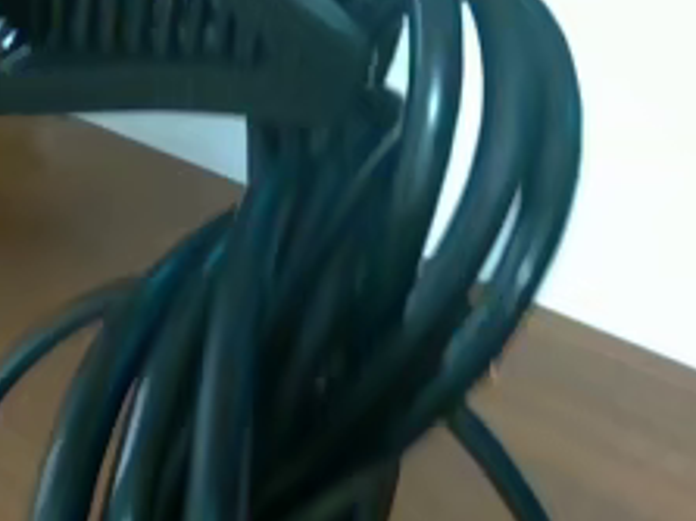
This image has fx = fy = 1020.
From where this photo was taken, how far away is the spot at pixel (494, 17)? [mm] A rough figure will do. Answer in JSON.
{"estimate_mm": 130}

ok so the spot at pixel (610, 60) and the spot at pixel (166, 497), which one is further away from the camera in this shot
Answer in JSON.
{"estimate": "spot at pixel (610, 60)"}

How far does the spot at pixel (622, 132) lie from the point of view of this shot? [mm] A rough figure will do. Answer in JSON.
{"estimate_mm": 709}

From the camera's point of view, which is nearer: the spot at pixel (447, 95) or the spot at pixel (376, 38)? Answer in JSON.
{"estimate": "spot at pixel (447, 95)"}

i need the depth for the spot at pixel (148, 188)
[mm] A rough figure will do. Answer in JSON.
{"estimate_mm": 991}

